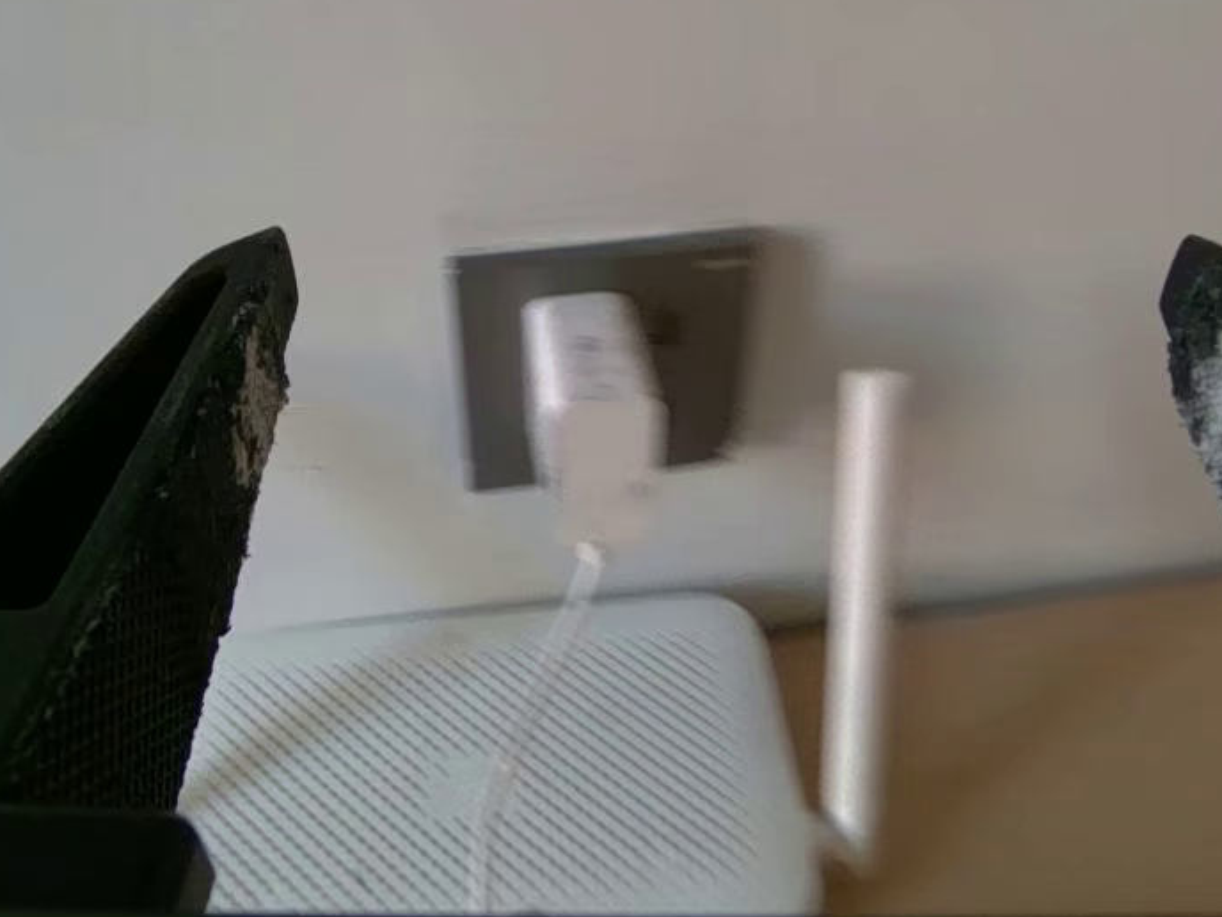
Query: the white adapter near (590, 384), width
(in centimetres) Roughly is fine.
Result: around 3 centimetres
